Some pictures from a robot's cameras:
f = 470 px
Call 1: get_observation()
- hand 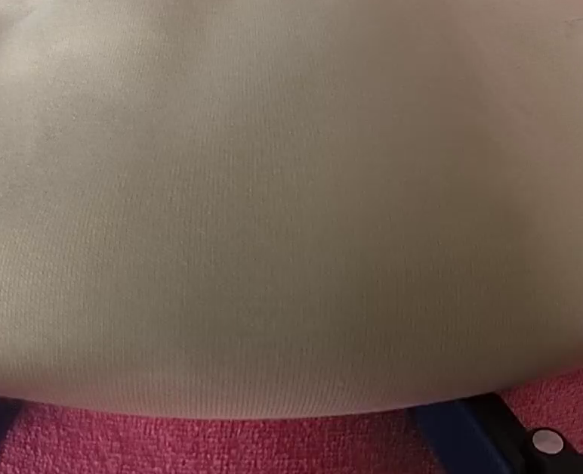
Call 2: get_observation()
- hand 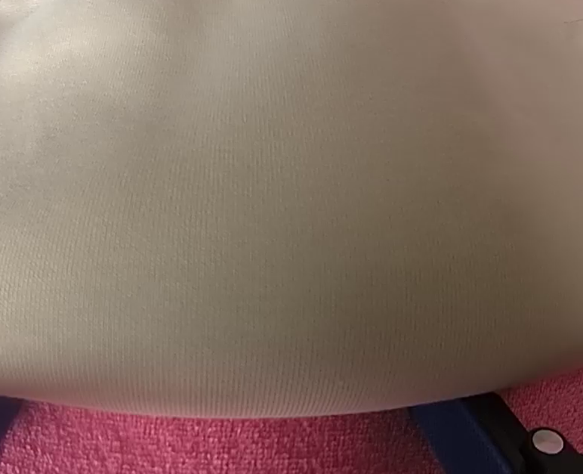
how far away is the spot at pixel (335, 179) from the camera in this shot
Approximately 87 millimeters
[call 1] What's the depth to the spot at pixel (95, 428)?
Approximately 86 millimeters
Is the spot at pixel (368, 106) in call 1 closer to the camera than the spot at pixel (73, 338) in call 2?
No
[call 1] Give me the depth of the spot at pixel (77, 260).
Approximately 71 millimeters
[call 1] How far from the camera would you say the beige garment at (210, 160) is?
Approximately 84 millimeters
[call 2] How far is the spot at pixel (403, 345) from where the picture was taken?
Approximately 74 millimeters
